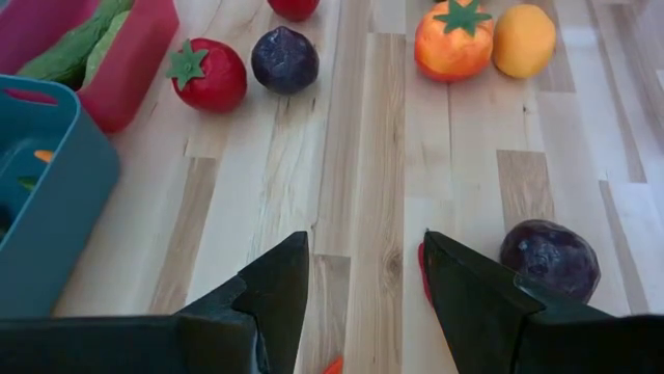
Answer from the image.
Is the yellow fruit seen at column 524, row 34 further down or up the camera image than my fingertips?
up

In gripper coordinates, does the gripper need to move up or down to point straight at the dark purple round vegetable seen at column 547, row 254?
down

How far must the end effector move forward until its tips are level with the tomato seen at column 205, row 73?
about 21.0 cm

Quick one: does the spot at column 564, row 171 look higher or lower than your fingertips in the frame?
higher

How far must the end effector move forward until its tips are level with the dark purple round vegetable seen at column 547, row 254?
about 10.4 cm

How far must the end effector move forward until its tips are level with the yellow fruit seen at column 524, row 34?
about 25.5 cm

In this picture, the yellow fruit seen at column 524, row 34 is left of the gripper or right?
right

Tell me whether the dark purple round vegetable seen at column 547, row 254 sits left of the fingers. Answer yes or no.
no

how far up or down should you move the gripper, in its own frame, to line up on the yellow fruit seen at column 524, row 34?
up: 8.7 cm

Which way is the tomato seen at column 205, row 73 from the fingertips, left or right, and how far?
left: 12.3 cm

